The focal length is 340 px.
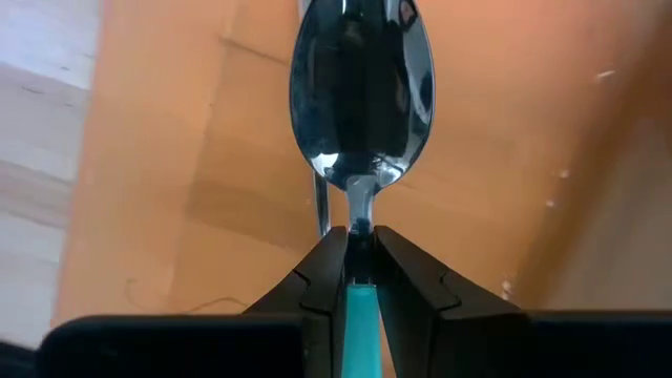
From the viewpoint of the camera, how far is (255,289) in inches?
6.88

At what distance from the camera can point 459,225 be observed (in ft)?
0.538

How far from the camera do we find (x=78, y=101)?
6.12 inches

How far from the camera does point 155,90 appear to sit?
0.154 meters

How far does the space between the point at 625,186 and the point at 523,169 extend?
0.042 meters

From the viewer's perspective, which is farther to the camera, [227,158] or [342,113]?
[227,158]

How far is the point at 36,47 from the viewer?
5.92 inches

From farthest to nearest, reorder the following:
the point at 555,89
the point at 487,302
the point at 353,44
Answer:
the point at 555,89
the point at 353,44
the point at 487,302

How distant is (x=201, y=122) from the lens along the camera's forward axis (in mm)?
157

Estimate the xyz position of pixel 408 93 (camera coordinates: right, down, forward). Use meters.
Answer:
(0.020, -0.025, 0.092)

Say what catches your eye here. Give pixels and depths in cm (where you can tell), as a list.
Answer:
- teal handle (361, 328)
- teal-handled spoon (362, 95): 9.1 cm
- orange tray (188, 125): 15.7 cm

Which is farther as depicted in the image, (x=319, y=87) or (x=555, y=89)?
(x=555, y=89)

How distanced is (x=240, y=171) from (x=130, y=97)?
0.196ft

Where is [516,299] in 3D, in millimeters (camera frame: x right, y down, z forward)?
(92, 57, 172)

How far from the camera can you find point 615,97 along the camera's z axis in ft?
0.495

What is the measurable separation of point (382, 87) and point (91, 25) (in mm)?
139

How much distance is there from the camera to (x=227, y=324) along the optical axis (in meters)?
0.035

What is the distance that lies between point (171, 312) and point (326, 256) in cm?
13.5
